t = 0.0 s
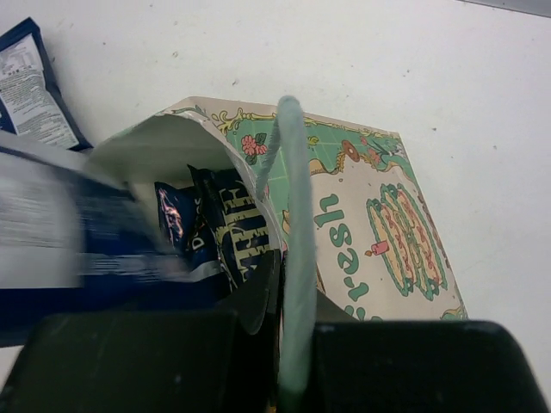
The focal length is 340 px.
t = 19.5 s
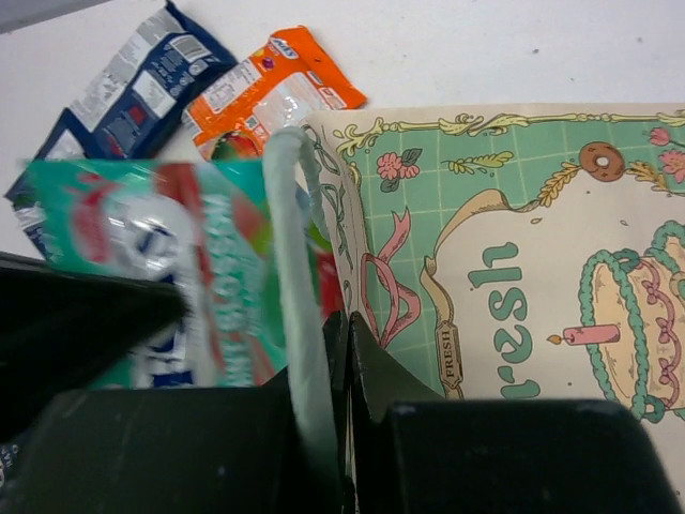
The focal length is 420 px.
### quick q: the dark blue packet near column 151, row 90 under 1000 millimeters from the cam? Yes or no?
yes

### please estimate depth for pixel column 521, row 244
roughly 322 millimeters

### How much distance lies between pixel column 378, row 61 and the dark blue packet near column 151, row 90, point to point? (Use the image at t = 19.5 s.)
roughly 249 millimeters

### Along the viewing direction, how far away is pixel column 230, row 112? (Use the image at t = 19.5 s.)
roughly 414 millimeters

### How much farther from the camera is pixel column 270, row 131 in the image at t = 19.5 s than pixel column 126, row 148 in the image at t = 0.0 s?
201 millimeters

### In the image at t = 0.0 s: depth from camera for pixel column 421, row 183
roughly 406 millimeters

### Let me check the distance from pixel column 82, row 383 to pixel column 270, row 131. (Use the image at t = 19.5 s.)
roughly 306 millimeters

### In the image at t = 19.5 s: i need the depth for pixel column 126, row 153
roughly 456 millimeters

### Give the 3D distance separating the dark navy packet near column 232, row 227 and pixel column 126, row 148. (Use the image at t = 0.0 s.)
roughly 90 millimeters

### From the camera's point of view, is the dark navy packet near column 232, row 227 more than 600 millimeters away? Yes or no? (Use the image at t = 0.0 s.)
no

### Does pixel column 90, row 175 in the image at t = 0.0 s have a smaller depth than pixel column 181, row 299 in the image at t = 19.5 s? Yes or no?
no

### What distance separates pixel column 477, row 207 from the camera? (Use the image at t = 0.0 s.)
roughly 400 millimeters

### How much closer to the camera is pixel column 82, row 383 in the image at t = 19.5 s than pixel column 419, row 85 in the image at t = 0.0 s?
274 millimeters

